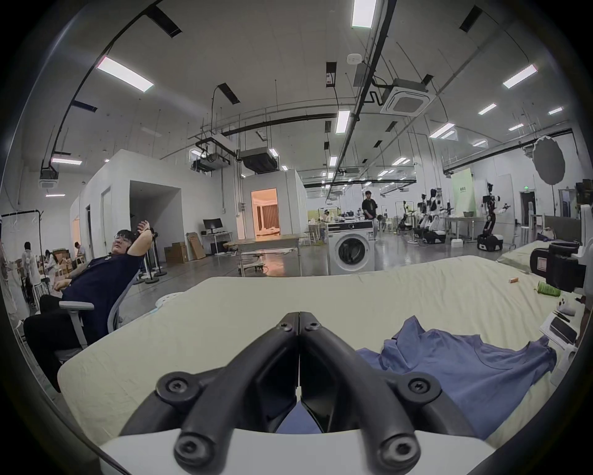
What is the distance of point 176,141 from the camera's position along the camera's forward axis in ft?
19.26

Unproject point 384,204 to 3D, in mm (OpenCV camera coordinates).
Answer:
(4163, -1568, 7528)

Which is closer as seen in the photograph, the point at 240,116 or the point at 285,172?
the point at 240,116

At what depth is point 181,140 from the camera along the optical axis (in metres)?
5.93

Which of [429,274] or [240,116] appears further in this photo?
[240,116]

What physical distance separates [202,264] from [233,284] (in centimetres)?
391.0

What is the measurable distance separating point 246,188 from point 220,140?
10.119 ft

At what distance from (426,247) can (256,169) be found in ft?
20.79

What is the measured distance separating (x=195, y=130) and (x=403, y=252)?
8445mm

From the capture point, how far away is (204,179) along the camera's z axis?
5705mm

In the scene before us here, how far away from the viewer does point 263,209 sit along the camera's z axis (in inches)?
294.78

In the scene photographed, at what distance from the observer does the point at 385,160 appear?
296.16 inches

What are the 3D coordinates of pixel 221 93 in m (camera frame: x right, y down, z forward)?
(-2.394, -4.589, 3.965)

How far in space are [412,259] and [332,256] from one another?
6.722 ft

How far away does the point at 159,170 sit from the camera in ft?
11.90

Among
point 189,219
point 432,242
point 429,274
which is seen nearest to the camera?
point 429,274

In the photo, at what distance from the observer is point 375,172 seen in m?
7.81

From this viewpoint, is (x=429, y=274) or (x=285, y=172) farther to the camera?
(x=285, y=172)

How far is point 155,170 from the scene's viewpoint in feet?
11.46

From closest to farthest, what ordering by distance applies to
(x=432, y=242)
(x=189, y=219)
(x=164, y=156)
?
(x=432, y=242) < (x=189, y=219) < (x=164, y=156)

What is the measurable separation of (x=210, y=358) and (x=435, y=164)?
8.29 m

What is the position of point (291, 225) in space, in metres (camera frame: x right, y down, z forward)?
(-0.236, -0.499, 7.008)

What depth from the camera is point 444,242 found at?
149.17 inches
